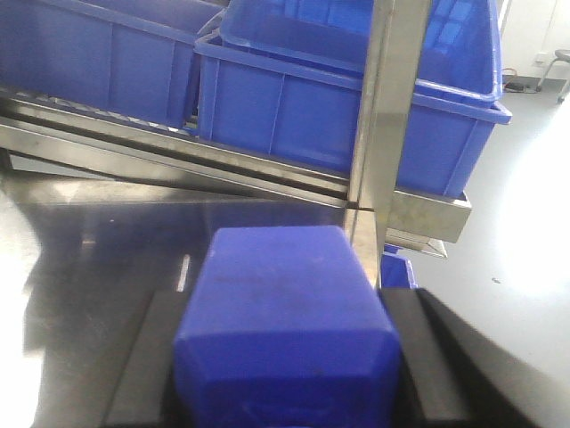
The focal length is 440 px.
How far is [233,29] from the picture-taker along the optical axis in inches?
28.54

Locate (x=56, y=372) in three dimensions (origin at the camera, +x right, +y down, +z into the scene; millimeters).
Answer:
(-194, 148, 381)

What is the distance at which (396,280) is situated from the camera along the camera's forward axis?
53.30 inches

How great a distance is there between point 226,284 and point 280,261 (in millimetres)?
15

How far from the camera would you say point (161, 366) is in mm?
83

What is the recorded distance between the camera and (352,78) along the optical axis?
67.1cm

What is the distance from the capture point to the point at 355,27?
968 millimetres

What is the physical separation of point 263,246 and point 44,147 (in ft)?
2.32

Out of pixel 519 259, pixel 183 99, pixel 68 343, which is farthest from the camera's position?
pixel 519 259

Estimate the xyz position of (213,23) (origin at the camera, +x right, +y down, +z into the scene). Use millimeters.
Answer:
(-130, -326, 822)

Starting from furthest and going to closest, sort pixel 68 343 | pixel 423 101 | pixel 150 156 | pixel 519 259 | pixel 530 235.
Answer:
pixel 530 235 → pixel 519 259 → pixel 150 156 → pixel 423 101 → pixel 68 343

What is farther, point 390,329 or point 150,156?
point 150,156

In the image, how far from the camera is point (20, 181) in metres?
0.68

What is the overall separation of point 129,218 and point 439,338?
0.57m

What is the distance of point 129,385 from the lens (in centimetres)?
7.9

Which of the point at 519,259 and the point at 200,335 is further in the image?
the point at 519,259

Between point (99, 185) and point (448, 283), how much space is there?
166.2cm

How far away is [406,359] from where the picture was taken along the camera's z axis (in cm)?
8.6

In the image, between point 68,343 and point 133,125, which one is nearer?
point 68,343

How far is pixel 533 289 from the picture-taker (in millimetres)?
1962

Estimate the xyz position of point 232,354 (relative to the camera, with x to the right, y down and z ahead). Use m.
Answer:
(-0.009, 0.027, 0.078)

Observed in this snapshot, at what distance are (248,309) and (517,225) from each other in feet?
8.95

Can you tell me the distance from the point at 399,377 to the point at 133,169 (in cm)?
68.4
